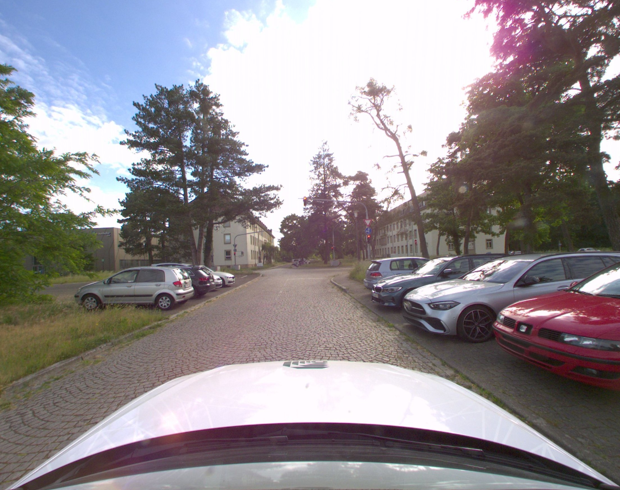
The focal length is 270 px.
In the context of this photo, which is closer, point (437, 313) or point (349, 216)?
point (437, 313)

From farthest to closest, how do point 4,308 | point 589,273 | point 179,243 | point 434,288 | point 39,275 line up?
1. point 179,243
2. point 39,275
3. point 4,308
4. point 434,288
5. point 589,273

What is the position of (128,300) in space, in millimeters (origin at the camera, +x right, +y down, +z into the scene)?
(-6197, 1887, 9027)

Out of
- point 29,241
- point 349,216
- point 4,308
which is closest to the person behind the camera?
point 4,308

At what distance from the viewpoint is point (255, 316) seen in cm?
742

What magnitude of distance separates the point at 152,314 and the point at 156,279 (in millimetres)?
1835

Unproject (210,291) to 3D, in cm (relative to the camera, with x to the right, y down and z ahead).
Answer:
(-463, 212, 1238)

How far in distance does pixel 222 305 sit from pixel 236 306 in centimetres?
79

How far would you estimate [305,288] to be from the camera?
47.5ft

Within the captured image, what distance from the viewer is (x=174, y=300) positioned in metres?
9.29

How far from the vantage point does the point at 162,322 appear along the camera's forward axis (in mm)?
7406

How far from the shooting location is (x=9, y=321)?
6914mm

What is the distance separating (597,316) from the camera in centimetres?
296

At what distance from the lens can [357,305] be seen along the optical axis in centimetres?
914

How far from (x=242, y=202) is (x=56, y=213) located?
53.6 feet

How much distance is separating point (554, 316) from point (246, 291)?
1296cm

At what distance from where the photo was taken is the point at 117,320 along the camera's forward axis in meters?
6.63

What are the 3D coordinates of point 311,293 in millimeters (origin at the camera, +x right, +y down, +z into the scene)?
(35, 2169, 12201)

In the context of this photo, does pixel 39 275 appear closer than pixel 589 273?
No

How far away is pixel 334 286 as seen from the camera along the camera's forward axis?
15038mm

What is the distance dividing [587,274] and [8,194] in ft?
42.3

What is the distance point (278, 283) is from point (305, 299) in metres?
8.42

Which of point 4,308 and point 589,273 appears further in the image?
point 4,308
